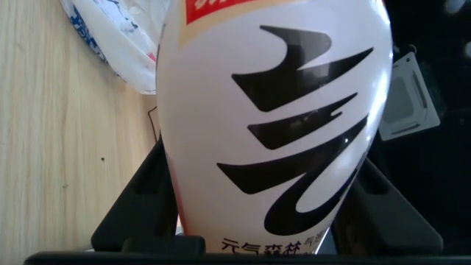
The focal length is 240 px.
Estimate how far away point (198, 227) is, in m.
0.080
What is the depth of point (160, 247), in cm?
6.0
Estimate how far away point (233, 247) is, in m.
0.080
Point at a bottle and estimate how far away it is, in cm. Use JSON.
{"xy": [274, 66], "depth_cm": 5.5}
